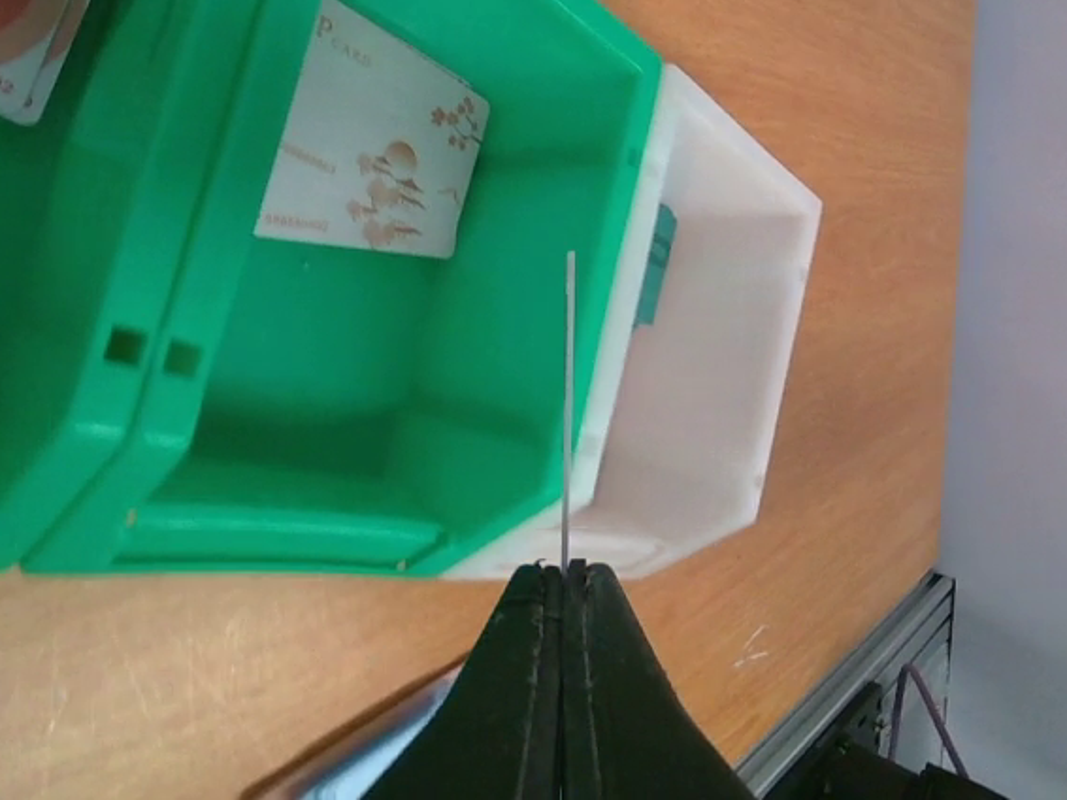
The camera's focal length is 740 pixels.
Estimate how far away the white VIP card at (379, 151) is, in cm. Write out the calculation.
Real span ~ 6.7 cm
Edge pixels: (352, 245), (410, 48)
Span in the image = sqrt((410 - 352)**2 + (245 - 48)**2) = 205 px
Distance = focal length * real span / span in the image = 740 * 6.7 / 205 = 24.2 cm
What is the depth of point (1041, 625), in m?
0.737
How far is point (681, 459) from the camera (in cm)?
32.3
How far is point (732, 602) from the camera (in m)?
0.457
